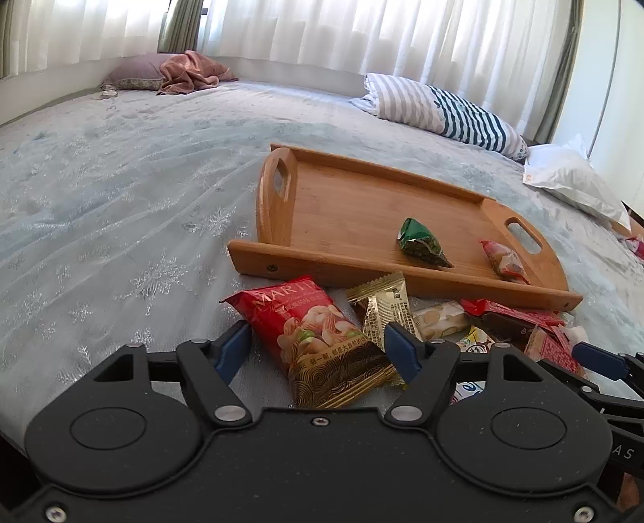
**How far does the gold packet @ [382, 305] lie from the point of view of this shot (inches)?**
It's roughly 7.3 inches from the lens.

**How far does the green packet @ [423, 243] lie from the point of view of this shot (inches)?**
It's roughly 9.8 inches from the lens.

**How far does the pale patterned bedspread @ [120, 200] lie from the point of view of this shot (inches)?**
It's roughly 9.4 inches from the lens.

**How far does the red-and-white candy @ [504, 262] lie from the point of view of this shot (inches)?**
It's roughly 10.3 inches from the lens.

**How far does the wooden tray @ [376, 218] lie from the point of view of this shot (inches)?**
It's roughly 12.3 inches from the lens.

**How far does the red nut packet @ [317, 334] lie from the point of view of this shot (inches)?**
It's roughly 5.6 inches from the lens.

